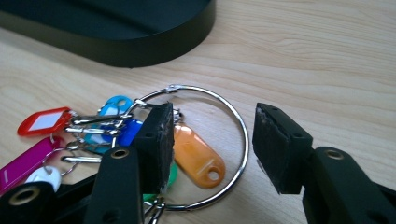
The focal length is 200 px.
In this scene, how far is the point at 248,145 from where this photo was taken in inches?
5.18

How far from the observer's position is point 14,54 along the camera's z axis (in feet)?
0.637

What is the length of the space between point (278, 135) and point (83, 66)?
175mm

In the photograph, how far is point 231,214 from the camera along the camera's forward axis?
0.370ft

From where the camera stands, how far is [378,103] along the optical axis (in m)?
0.148

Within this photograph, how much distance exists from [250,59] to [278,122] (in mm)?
110

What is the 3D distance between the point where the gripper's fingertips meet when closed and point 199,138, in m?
0.026

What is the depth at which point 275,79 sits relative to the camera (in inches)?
6.42

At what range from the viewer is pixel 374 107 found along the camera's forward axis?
0.146 m

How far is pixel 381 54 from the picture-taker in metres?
0.173

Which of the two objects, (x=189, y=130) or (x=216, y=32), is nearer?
(x=189, y=130)

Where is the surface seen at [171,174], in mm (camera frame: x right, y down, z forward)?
(-15, 36, 119)

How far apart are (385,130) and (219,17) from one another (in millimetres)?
169

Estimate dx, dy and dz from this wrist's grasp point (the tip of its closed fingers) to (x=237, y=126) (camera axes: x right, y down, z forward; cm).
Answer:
(1.9, 0.4, 2.9)

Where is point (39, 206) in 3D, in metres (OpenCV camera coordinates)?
(-0.039, 0.023, 0.050)

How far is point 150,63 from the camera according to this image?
0.574 feet

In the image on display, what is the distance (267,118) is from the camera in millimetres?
86

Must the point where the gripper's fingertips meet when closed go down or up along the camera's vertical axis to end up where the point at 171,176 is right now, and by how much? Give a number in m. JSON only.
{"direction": "down", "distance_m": 0.031}

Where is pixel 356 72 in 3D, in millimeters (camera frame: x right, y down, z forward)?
(129, -32, 164)

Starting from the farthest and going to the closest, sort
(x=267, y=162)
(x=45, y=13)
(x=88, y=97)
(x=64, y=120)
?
(x=45, y=13) > (x=88, y=97) > (x=64, y=120) > (x=267, y=162)

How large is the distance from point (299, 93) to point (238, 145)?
0.216 feet

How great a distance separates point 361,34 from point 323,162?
19.0cm

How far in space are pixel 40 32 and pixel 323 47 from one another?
0.838 ft

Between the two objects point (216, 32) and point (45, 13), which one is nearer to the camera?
point (216, 32)

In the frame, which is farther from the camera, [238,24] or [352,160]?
[238,24]

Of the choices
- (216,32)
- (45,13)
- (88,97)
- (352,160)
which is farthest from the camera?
(45,13)

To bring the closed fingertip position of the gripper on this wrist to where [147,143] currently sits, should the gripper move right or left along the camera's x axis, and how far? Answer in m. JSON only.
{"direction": "left", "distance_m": 0.026}
